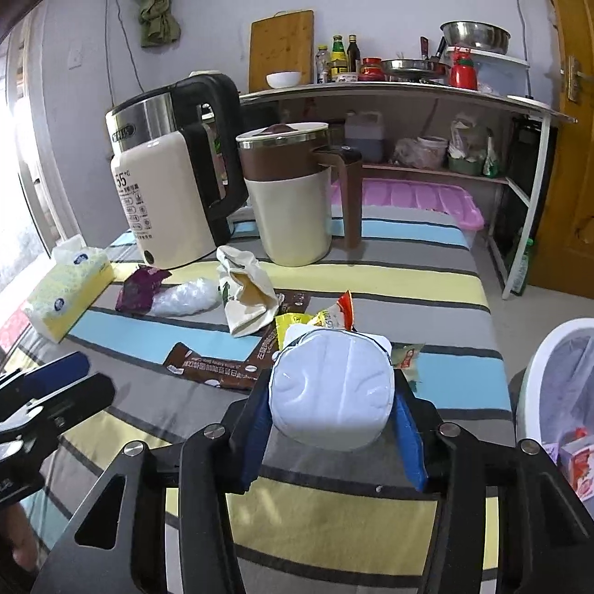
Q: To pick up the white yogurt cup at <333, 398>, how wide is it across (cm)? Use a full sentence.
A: The white yogurt cup at <333, 398> has a width of 4.7 cm.
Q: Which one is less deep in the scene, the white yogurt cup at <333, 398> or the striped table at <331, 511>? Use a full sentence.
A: Looking at the white yogurt cup at <333, 398> and the striped table at <331, 511>, the camera sits closer to the white yogurt cup.
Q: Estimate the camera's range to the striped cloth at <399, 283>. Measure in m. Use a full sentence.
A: Along the camera's viewing axis, the striped cloth at <399, 283> is 0.254 m out.
